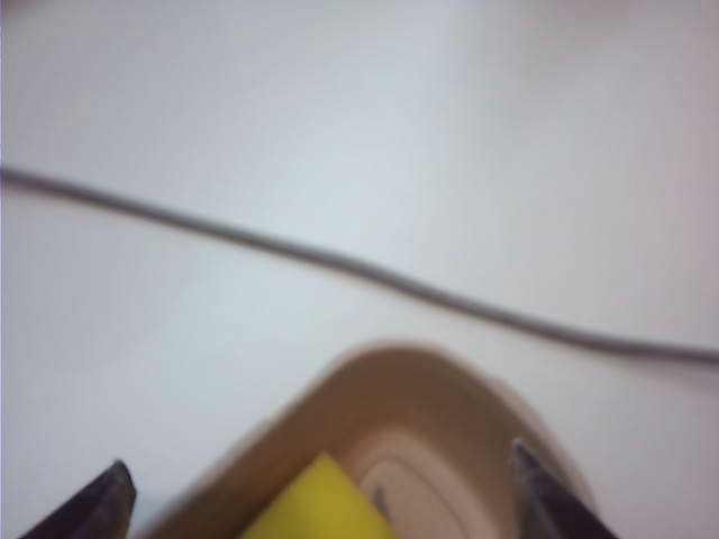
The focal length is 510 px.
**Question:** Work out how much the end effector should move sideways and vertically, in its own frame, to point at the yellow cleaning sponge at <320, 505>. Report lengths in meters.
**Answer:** left by 0.008; down by 0.076

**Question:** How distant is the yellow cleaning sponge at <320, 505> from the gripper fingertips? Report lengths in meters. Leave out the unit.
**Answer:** 0.091

